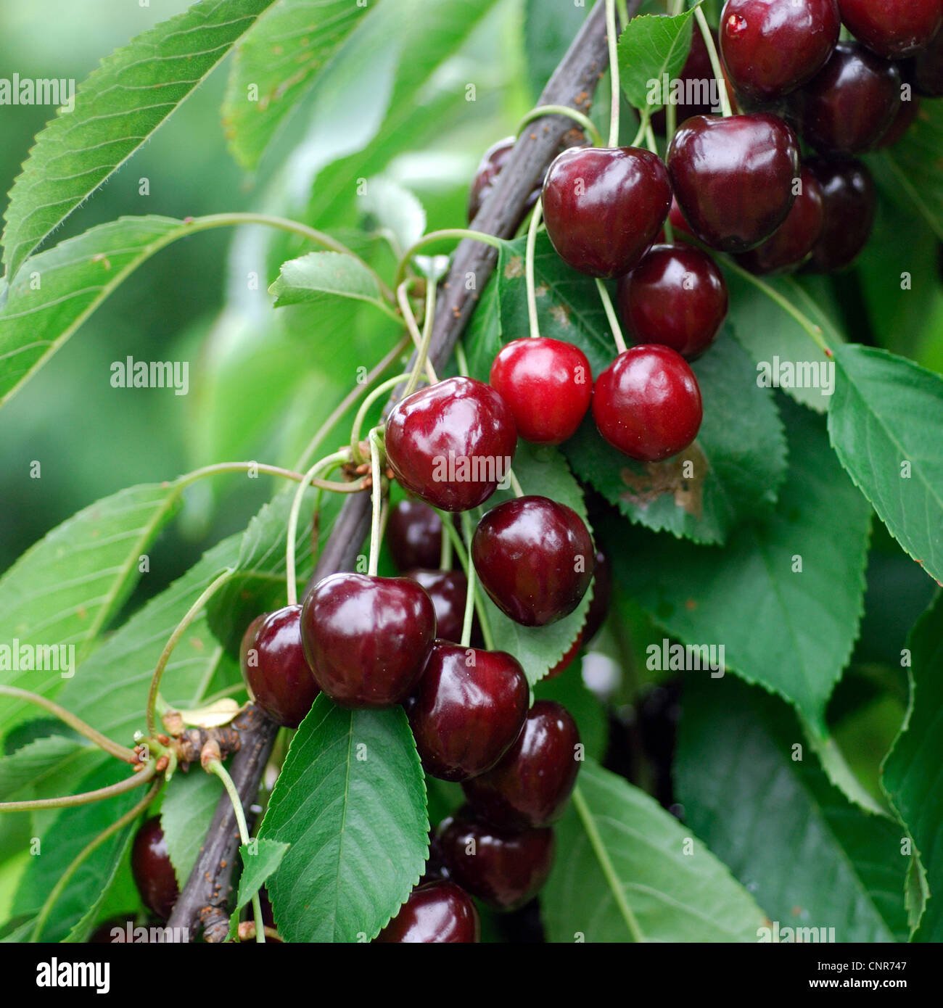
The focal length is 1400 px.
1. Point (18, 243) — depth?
27.6 centimeters
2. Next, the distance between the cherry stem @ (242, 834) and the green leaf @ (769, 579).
12.8 centimeters
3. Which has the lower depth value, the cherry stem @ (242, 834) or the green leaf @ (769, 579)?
the cherry stem
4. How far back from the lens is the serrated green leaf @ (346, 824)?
26.0 centimeters
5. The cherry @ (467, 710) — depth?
25.4 centimeters
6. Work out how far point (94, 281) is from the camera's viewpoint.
30.3 centimeters
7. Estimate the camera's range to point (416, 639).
25.0 centimeters
